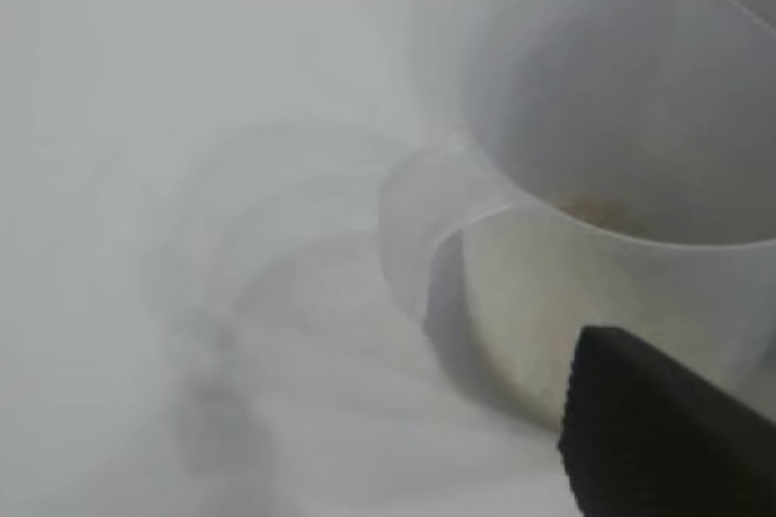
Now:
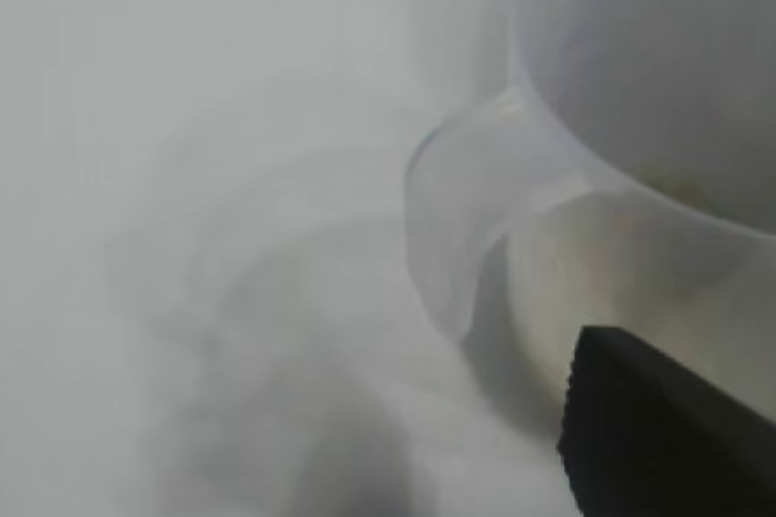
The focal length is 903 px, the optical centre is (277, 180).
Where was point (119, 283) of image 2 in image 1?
[146, 288]
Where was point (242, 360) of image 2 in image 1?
[249, 349]
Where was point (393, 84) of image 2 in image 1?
[374, 123]
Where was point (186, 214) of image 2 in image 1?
[201, 232]
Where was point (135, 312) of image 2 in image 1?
[160, 312]
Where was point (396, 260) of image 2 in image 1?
[375, 268]
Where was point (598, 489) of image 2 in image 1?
on the gripper
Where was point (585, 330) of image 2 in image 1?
on the gripper
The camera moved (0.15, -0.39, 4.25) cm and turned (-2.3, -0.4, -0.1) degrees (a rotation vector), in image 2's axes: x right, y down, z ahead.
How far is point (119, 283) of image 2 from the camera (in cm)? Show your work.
Same point in image 1: (146, 288)
Lens distortion: small
With the camera's turn undone = (146, 288) rotated by (2.3, 0.4, 0.1) degrees = (153, 251)
Disparity in x = 153 − 119 = 34 px
Pixels from centre = 153 − 277 = -124 px
Depth = (focal length × move right − pixels from centre × move ahead) / disparity = (903 × 0.15 − (-124) × 4.25) / 34 = (135.45 − (-527)) / 34 = 662.45 / 34 = 19.5 cm
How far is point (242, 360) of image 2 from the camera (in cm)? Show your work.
Same point in image 1: (249, 349)
Lens distortion: small
With the camera's turn undone = (249, 349) rotated by (2.3, 0.4, 0.1) degrees = (255, 312)
Disparity in y = 312 − 360 = -48 px
Pixels from centre = 312 − 180 = 132 px
Depth = (focal length × move down − pixels from centre × move ahead) / disparity = (903 × (-0.39) − 132 × 4.25) / (-48) = (-352.17 − 561) / (-48) = -913.17 / (-48) = 19.0 cm
